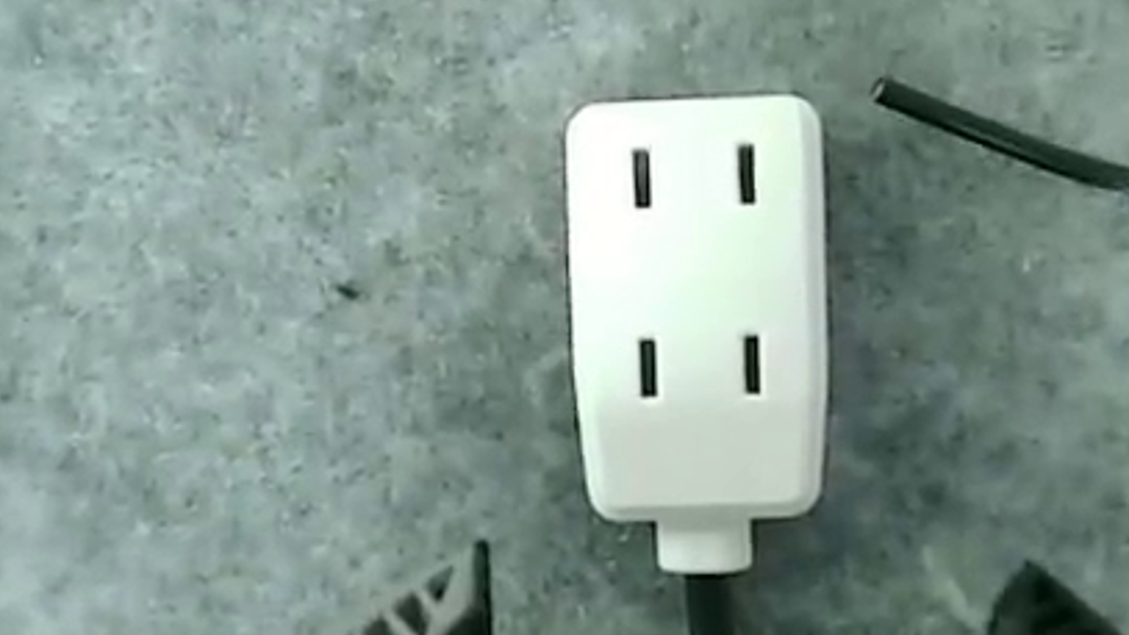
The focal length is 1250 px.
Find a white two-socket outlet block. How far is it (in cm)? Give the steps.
Position in the image: (692, 192)
Opposite edges: (693, 100), (706, 572)
Span in pixels = √((706 - 693)² + (572 - 100)²) = 472 px
True span ≈ 5.7 cm
Distance from the camera = focal length × true span / span in pixels = 1250 × 5.7 / 472 = 15.1 cm
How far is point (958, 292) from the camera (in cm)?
16.7
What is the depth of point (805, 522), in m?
0.163
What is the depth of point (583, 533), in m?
0.163
